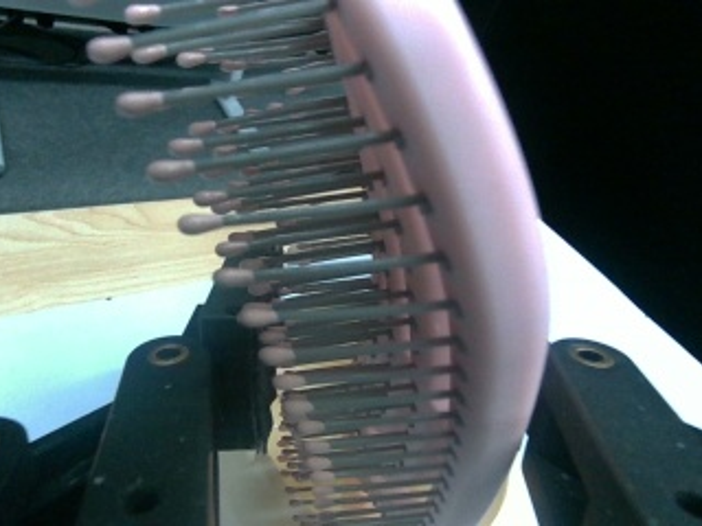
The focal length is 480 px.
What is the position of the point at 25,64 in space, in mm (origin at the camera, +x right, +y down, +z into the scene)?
(-1042, -637, 1424)

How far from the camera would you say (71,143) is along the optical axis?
1253 millimetres

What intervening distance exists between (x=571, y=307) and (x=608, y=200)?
632 millimetres

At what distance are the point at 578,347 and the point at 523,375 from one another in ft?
0.066

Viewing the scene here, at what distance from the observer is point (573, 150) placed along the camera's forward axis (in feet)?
3.118

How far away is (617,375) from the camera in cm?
7.3

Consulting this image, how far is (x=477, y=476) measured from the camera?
0.076 meters

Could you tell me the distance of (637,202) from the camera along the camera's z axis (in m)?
0.895

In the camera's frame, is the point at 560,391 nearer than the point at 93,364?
Yes

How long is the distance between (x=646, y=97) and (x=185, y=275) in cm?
88.0

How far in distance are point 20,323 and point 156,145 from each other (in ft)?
4.260

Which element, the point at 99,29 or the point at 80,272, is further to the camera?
the point at 99,29

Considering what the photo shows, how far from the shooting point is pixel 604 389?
0.069 metres

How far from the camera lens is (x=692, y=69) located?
0.818 meters

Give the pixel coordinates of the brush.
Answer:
[466, 220]

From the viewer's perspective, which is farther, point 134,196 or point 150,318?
point 134,196

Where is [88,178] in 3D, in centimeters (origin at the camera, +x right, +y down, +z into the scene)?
(-68.6, -22.1, 118.5)

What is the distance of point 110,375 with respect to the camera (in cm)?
21.3
